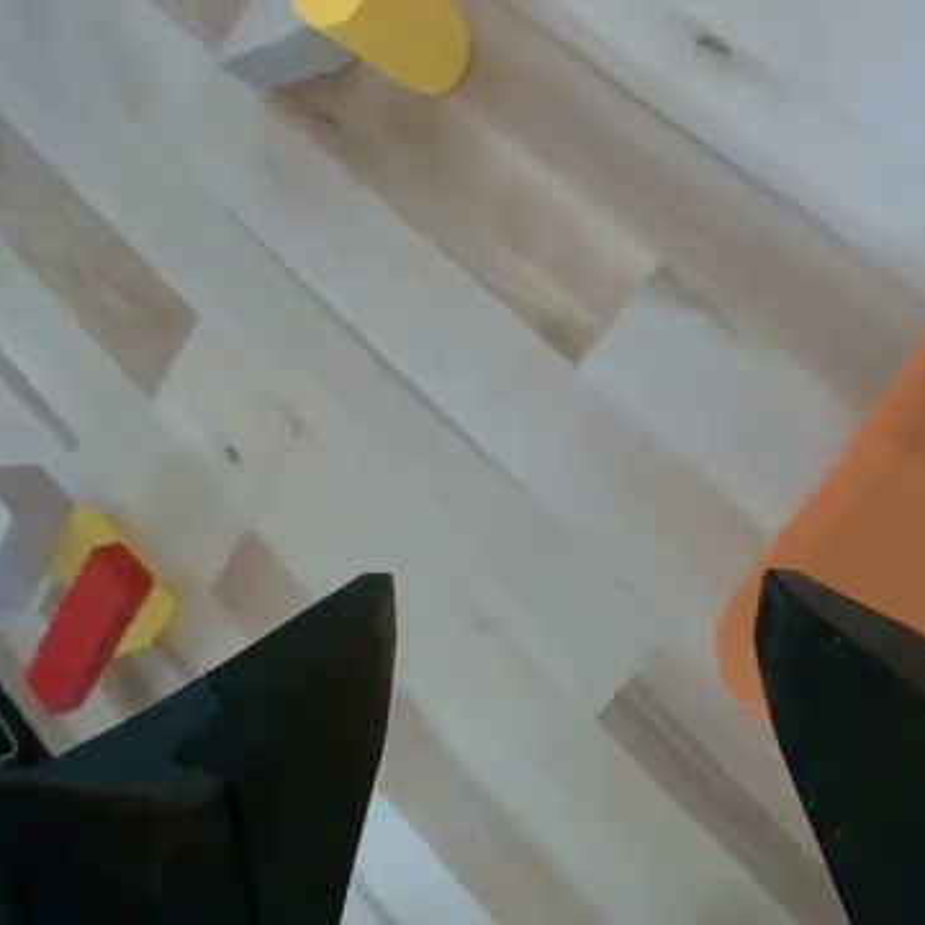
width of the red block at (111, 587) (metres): 0.029
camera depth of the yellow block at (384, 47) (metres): 0.257
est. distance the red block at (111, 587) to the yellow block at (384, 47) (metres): 0.221
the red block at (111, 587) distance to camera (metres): 0.324
